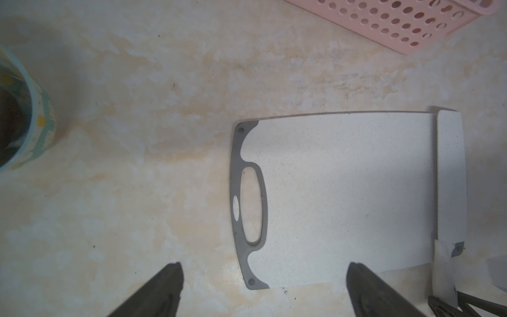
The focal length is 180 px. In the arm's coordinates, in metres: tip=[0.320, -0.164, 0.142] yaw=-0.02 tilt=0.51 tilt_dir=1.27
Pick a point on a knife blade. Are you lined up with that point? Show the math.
Knife blade: at (451, 176)
Where the gripper would land: (240, 209)
Offset right in the picture ≈ 0.308 m
Offset up in the picture ≈ 0.035 m
Picture right, in the arm's axes = (cos(yaw), sin(yaw)) = (cos(-0.02), sin(-0.02)) = (1.000, -0.020)
Picture up, in the arm's axes = (-sin(yaw), cos(yaw)) = (0.020, 1.000)
Move = offset right · picture right + offset up · picture up = 0.308 · (1.000, -0.020) + 0.035 · (0.020, 1.000) = (0.309, 0.029) m
Goal = tip + move = (0.320, -0.164) + (0.309, 0.029) = (0.629, -0.135) m
Length of the move = √(0.309² + 0.029²) = 0.310 m
Lined up (within 0.02 m)? 0.310 ≥ 0.02, so no
